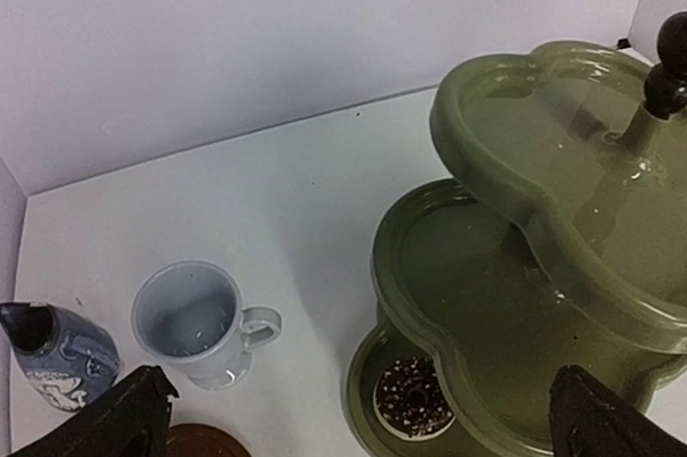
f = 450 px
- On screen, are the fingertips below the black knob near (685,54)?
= yes
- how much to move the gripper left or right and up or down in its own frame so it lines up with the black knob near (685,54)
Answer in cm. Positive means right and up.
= (+13.2, +6.5)
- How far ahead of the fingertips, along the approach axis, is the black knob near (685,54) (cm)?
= 9.3
